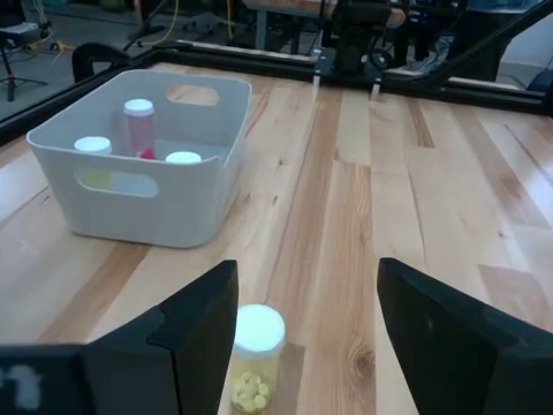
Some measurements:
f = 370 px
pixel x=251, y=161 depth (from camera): 43.4 centimetres
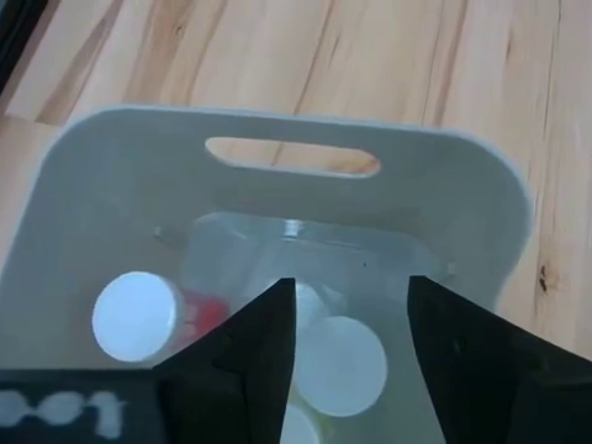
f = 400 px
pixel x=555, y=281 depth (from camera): 16.6 centimetres
